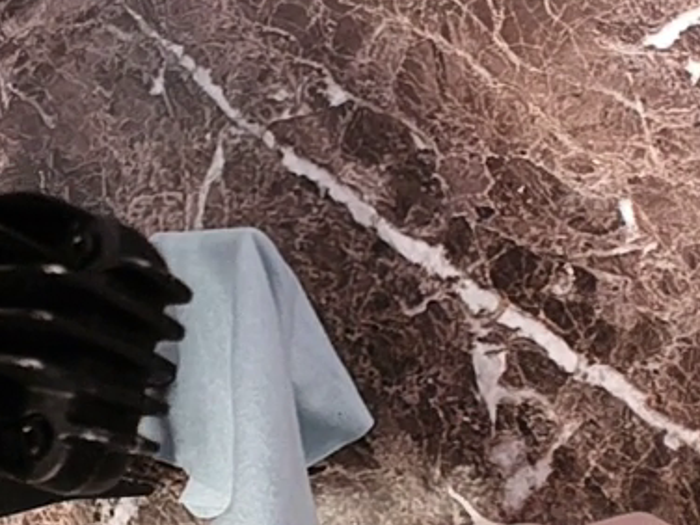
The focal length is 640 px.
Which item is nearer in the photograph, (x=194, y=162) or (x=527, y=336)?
(x=527, y=336)

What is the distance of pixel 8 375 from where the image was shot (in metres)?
0.058

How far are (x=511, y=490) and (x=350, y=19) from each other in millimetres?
150

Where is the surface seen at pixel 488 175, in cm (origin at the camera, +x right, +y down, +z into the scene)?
(3.9, -2.4, 17.3)

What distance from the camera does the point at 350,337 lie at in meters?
0.175

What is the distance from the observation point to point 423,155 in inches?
7.13

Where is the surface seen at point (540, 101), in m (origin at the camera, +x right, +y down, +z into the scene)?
(0.055, -0.045, 0.173)

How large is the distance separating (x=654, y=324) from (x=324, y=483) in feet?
0.317

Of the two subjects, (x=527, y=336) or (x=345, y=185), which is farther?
(x=345, y=185)

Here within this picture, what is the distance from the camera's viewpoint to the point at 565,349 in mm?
156

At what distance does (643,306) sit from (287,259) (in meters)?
0.100

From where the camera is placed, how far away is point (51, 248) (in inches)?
2.44

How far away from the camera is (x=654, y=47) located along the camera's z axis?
16.5 centimetres

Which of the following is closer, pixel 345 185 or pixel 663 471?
pixel 663 471

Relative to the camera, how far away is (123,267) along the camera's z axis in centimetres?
7.0

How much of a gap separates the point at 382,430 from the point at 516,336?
0.043 metres

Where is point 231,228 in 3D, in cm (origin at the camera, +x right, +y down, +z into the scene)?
(-3.6, -1.1, 19.5)

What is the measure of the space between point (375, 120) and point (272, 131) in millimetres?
34

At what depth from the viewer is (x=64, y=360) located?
6.0cm

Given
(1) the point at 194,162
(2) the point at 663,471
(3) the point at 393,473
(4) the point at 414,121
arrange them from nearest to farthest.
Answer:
1. (2) the point at 663,471
2. (3) the point at 393,473
3. (4) the point at 414,121
4. (1) the point at 194,162

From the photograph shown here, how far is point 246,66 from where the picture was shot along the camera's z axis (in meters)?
0.209

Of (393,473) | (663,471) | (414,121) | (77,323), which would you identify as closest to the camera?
(77,323)

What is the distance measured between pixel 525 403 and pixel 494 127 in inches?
2.99
